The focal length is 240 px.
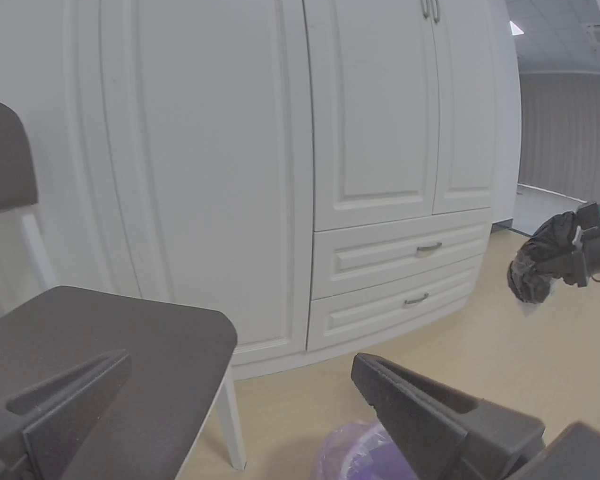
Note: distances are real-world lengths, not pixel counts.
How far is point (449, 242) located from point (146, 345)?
0.878 m

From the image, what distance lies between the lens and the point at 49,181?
29.8 centimetres

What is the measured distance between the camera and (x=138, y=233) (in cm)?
40.8

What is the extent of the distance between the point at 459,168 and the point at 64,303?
3.328 feet

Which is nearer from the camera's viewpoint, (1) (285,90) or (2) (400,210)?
(1) (285,90)

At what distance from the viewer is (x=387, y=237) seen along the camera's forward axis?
65.7 cm

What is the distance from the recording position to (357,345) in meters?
0.787

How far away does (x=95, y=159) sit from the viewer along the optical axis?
33.0 centimetres

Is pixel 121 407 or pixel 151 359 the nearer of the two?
pixel 121 407

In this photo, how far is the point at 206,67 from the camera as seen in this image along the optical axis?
0.361 m

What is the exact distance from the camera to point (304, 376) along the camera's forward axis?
69.4cm

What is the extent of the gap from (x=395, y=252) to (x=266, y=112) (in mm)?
500

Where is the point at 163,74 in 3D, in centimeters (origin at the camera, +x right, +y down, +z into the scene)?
(-22.6, -29.7, 33.4)

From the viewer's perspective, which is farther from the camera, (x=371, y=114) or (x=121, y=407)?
(x=371, y=114)

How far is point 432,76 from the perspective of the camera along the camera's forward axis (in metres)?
0.564

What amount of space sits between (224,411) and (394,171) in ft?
2.039

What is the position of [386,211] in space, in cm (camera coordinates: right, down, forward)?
(22.4, -7.2, 62.9)

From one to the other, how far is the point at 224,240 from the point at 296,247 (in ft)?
0.538

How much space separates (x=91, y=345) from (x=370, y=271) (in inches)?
25.09

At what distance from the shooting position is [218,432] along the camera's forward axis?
49.3cm

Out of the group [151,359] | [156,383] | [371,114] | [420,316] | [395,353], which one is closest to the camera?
[156,383]

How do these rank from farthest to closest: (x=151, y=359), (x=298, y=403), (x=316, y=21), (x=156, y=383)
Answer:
(x=298, y=403), (x=316, y=21), (x=151, y=359), (x=156, y=383)

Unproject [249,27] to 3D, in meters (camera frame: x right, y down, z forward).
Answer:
(-0.074, -0.402, 0.364)
